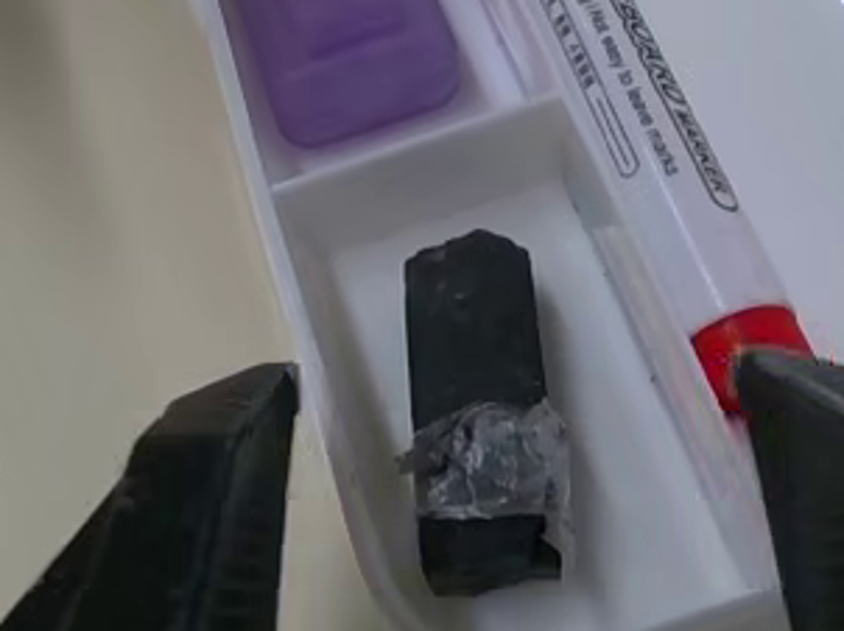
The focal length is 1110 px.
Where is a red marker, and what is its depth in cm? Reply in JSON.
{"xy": [630, 107], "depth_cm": 13.6}
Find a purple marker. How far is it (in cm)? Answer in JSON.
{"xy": [350, 40], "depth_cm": 14.9}
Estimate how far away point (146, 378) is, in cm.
13.8
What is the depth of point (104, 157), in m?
0.155
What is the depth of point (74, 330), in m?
0.143
